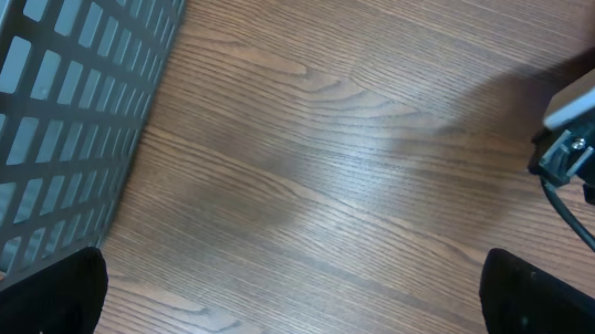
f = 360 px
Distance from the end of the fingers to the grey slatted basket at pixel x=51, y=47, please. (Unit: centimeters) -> 17.0
